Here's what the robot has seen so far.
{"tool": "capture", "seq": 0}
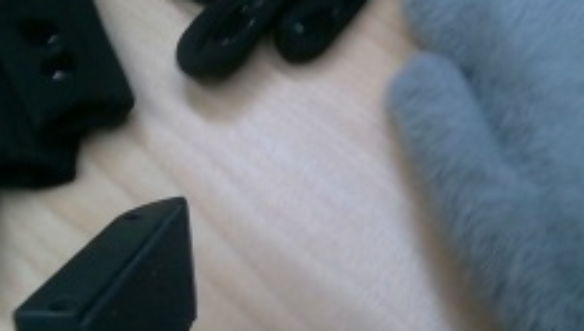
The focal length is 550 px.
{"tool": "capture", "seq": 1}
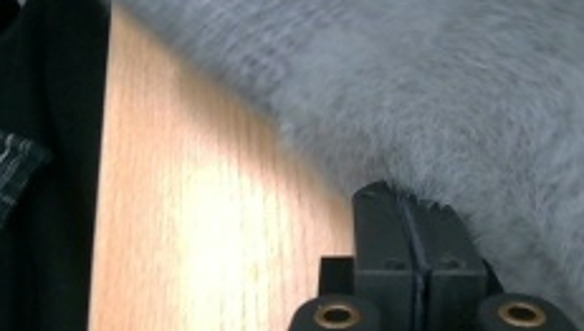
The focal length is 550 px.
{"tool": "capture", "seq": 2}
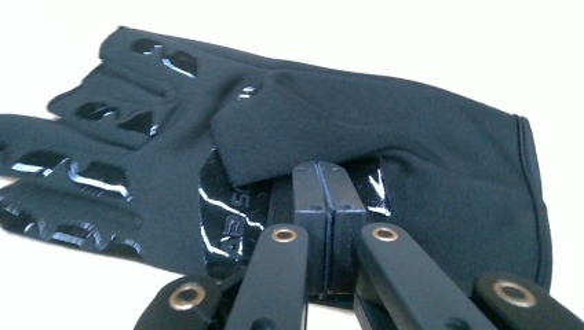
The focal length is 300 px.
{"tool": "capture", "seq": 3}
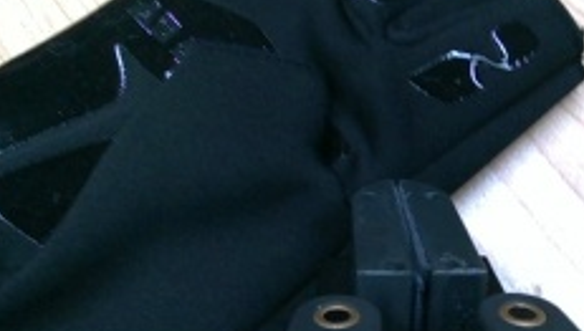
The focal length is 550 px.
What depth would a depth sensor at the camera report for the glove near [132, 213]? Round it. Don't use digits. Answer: eleven centimetres
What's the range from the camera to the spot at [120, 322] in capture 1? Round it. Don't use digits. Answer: twelve centimetres
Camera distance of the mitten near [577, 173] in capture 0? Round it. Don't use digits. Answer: fourteen centimetres
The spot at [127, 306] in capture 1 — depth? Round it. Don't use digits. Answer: twelve centimetres
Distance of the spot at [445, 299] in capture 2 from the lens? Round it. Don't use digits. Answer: five centimetres
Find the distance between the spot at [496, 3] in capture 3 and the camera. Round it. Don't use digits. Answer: fourteen centimetres
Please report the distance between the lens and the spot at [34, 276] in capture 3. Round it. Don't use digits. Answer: ten centimetres
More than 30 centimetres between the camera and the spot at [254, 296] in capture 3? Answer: no
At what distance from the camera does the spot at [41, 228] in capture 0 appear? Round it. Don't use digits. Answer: seventeen centimetres
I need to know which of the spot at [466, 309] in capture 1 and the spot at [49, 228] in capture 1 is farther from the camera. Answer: the spot at [49, 228] in capture 1
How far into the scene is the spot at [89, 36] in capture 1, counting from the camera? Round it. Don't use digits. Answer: twenty-six centimetres
